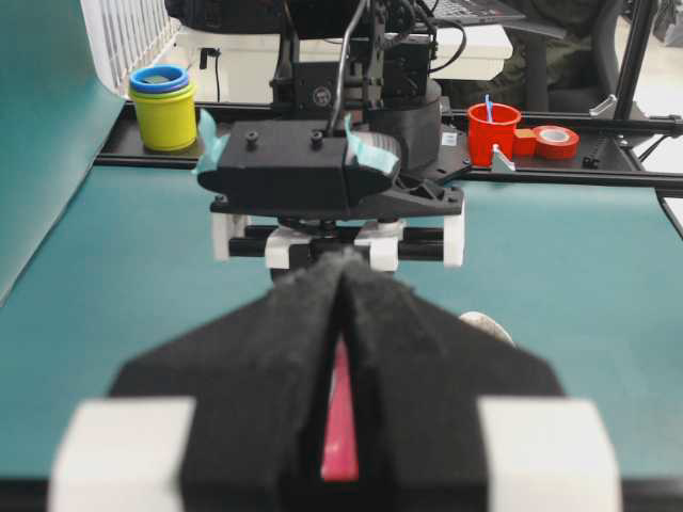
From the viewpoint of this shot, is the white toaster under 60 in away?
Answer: I can't spot any white toaster.
Which object lies further away from the lens, the spot at column 53, row 317 or the red cup? Answer in a sentence.
Answer: Ranking the spot at column 53, row 317 and the red cup by depth, the farther comes out as the red cup.
